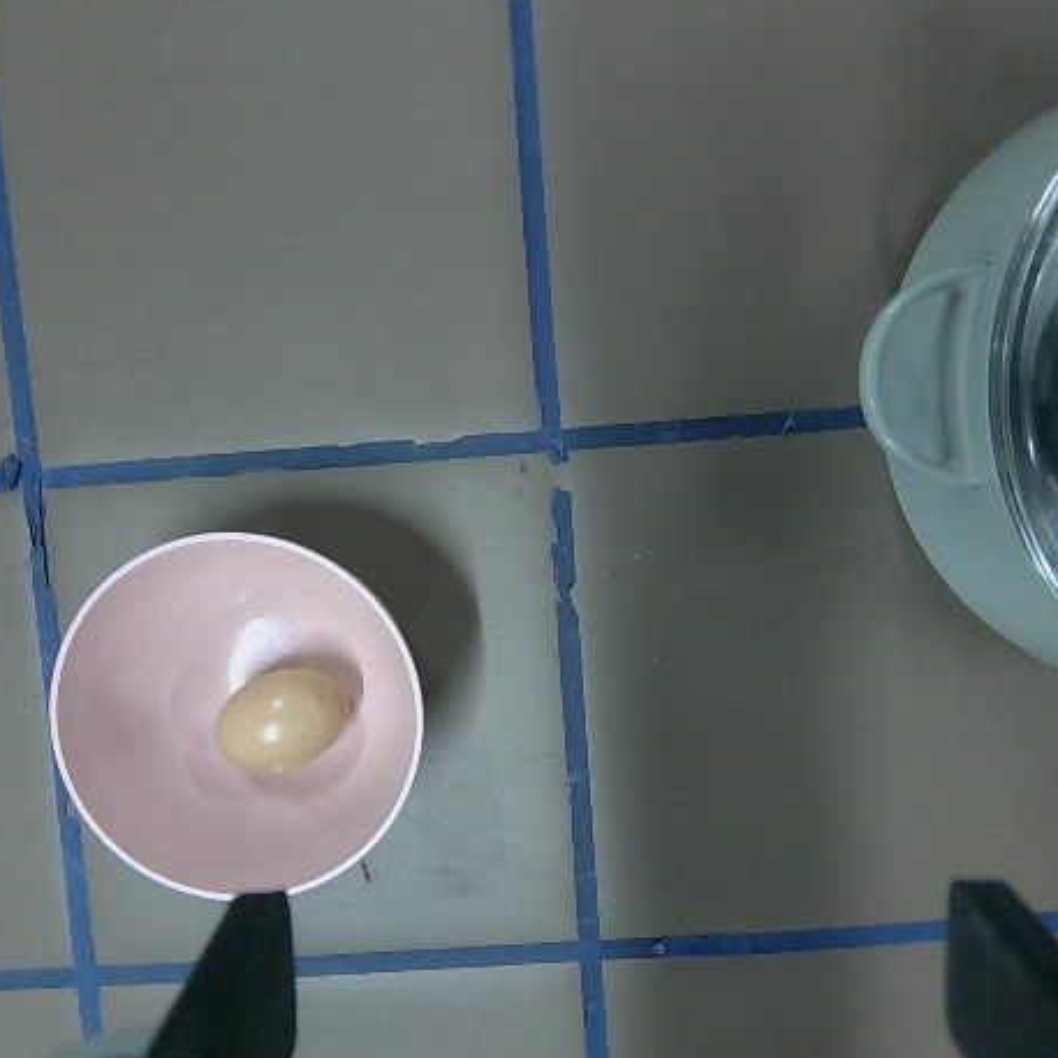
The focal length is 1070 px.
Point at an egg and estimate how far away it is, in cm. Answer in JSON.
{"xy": [283, 718], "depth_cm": 45.5}
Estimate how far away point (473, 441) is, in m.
0.482
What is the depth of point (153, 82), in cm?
47.2
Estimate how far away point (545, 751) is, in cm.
49.3
